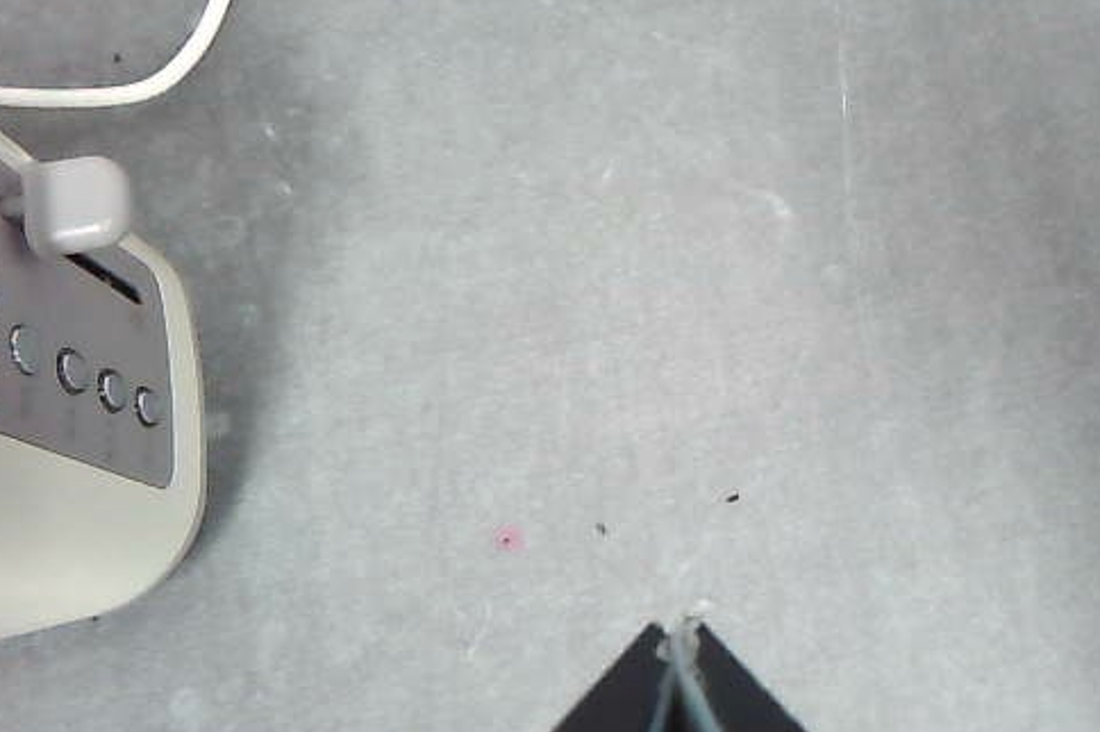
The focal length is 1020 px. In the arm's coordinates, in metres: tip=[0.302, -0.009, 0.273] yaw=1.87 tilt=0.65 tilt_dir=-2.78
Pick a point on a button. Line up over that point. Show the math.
Button: pixel (71, 364)
Going straight down, the gripper lands at: (721, 702)
Offset right in the image ≈ -0.189 m
Offset up in the image ≈ 0.093 m
Image right, in the arm's axes = (cos(yaw), sin(yaw)) = (cos(1.87), sin(1.87)) = (-0.295, 0.956)
Image up, in the arm's axes = (-sin(yaw), cos(yaw)) = (-0.956, -0.295)
Move = offset right × image right + offset up × image up = -0.189 × (-0.295, 0.956) + 0.093 × (-0.956, -0.295) = (-0.033, -0.208) m
Target = tip + move = (0.302, -0.009) + (-0.033, -0.208) = (0.269, -0.217) m
Length of the move = √((-0.033)² + (-0.208)²) = 0.211 m
Lined up already (within 0.02 m)? 0.211 ≥ 0.02, so no
